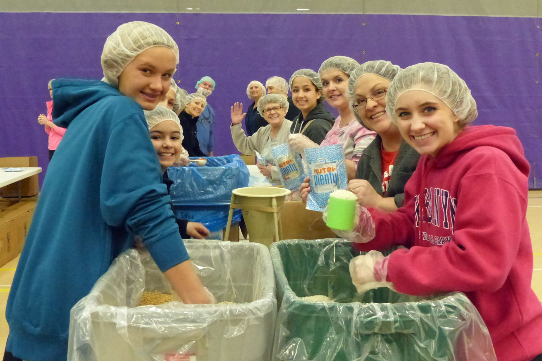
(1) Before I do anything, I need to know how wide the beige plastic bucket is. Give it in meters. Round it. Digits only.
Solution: 0.3
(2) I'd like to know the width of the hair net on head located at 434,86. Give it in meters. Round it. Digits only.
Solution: 0.2
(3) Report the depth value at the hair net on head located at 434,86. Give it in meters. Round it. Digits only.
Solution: 2.0
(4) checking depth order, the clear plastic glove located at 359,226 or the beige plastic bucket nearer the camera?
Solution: clear plastic glove
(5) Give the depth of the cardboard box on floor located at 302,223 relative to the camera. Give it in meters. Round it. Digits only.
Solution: 3.0
